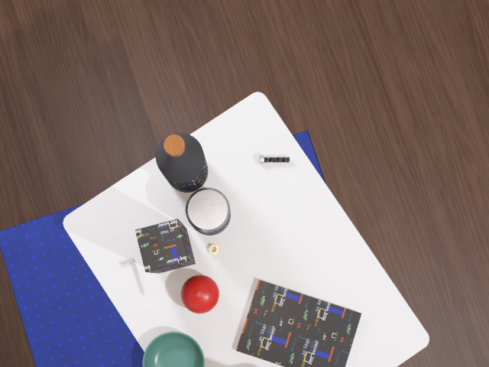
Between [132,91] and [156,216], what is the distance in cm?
96.5

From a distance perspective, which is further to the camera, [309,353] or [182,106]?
[182,106]

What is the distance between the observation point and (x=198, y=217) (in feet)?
4.662

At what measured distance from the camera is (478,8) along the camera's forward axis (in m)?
2.461

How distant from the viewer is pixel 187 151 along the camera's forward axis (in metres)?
1.300

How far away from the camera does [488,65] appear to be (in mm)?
2442

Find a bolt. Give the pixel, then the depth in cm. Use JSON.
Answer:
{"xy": [272, 159], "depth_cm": 153.1}

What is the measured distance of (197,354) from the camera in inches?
58.76

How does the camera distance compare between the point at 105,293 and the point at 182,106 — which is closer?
the point at 105,293

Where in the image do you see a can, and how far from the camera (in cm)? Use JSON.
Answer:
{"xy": [208, 211], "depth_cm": 142.2}

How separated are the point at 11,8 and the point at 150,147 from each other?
0.565m

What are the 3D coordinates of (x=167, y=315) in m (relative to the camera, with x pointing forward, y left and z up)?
(1.511, 0.134, -0.231)

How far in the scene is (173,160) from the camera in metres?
1.302

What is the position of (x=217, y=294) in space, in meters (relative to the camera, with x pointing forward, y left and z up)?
(1.472, 0.046, -0.190)

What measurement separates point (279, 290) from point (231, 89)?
103.5cm

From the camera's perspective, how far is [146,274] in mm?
1519

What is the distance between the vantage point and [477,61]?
2.443 metres

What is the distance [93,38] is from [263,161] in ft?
3.588
